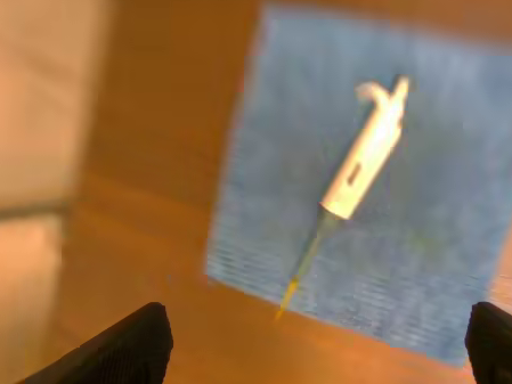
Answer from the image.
Is the separation between the cloth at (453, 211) and the tool tip below 11 centimetres? Answer: no
